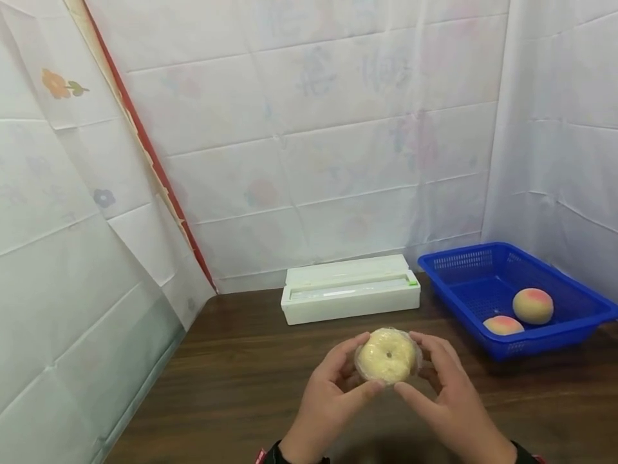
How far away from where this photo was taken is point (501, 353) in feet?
1.737

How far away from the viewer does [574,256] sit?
2.198ft

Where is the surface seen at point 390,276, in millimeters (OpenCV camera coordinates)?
(218, 131, 790)

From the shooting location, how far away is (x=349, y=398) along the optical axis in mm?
365

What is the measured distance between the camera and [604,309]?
507 millimetres

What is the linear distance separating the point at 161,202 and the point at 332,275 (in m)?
0.501

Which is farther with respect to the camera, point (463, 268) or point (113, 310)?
point (463, 268)

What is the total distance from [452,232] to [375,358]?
0.613 m

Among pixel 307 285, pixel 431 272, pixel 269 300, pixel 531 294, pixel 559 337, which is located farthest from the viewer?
pixel 269 300

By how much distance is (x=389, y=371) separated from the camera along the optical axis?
1.223ft

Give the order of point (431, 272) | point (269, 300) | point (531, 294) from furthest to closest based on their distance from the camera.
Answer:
1. point (269, 300)
2. point (431, 272)
3. point (531, 294)

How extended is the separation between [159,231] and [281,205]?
313 mm

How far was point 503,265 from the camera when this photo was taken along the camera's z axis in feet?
2.564

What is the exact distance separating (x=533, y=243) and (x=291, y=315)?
0.738m

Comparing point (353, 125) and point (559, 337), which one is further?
point (353, 125)

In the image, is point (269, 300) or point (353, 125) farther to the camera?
point (269, 300)

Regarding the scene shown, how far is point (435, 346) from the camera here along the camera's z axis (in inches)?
14.71

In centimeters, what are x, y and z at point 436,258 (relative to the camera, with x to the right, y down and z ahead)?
(34.9, 7.9, 79.2)

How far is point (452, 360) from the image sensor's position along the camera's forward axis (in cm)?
35.8

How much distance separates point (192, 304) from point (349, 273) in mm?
454

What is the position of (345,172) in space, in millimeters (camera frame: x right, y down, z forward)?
(96, -174, 791)

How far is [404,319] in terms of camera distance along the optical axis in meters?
0.715

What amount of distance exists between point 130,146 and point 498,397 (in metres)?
0.967
